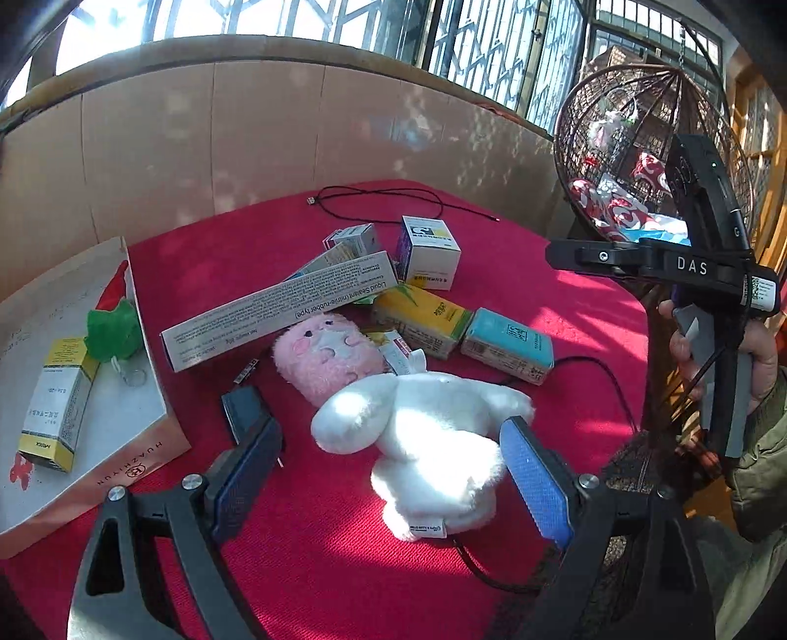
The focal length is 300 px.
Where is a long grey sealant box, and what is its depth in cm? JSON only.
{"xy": [281, 308], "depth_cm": 18.6}
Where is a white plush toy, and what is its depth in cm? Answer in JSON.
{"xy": [423, 433], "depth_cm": 12.9}
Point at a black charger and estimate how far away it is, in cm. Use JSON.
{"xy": [244, 409], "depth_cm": 15.9}
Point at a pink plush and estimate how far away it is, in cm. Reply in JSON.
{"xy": [327, 357], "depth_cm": 17.2}
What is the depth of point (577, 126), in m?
0.954
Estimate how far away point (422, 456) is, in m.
0.125
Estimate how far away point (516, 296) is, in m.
0.335
